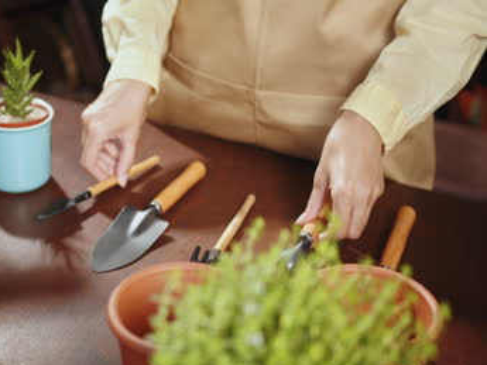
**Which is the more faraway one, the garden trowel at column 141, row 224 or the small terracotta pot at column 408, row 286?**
That's the garden trowel.

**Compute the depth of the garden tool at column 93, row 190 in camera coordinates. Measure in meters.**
Depth: 1.372m.

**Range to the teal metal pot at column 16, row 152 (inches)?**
Roughly 53.4in from the viewpoint.

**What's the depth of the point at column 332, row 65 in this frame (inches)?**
Roughly 59.3in from the viewpoint.

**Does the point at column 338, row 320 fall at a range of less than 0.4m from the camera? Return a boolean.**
false

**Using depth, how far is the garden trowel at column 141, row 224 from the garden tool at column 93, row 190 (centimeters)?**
They're about 9.1cm apart.

